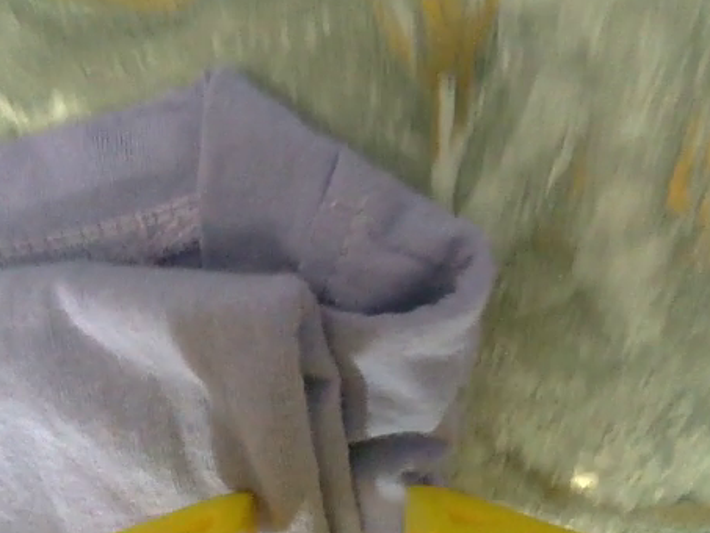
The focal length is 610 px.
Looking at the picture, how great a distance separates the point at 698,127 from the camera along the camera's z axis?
81 mm

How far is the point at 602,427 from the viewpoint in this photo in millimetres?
93

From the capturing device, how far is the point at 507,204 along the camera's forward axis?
0.087 m

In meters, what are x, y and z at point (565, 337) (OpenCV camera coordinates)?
(0.030, 0.010, 0.090)

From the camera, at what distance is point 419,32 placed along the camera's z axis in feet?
0.272

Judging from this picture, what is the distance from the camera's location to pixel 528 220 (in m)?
0.087

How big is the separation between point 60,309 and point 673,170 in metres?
0.090

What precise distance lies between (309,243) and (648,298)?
4.8 centimetres

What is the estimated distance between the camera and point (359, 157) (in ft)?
0.287

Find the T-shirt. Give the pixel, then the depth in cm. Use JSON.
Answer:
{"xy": [57, 381], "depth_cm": 9.0}

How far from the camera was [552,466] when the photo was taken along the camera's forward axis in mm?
96

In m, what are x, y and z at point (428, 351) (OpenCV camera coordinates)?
(0.010, 0.012, 0.087)

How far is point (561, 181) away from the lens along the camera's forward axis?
8.5 cm

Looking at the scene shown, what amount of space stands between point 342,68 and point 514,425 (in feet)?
0.194

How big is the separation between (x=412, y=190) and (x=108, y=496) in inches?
2.58
